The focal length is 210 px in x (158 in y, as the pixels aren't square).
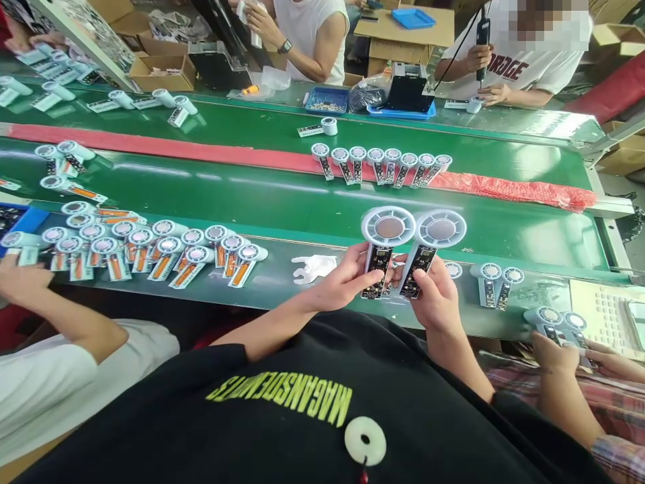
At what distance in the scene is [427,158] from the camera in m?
0.662

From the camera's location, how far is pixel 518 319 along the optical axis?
1.651 feet

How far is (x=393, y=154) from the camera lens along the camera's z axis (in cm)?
68.7

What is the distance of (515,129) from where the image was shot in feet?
2.536

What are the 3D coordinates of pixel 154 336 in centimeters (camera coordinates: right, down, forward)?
(-51.4, 39.4, 75.8)

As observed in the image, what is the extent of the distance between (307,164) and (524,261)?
0.852 metres

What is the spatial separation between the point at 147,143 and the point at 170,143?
0.082 metres

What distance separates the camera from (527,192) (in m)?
0.642

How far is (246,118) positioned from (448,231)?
1.057 m

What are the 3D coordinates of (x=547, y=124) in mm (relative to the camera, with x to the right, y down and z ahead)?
(963, -674, 756)

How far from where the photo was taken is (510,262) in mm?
592

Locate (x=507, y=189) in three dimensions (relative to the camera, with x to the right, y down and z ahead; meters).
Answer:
(0.658, -0.248, 0.651)

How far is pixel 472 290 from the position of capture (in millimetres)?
531

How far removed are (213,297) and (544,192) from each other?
1172 mm

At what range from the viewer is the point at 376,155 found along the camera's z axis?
68.3 centimetres

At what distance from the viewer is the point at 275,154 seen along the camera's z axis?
0.794 metres

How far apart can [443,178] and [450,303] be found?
66.0 cm
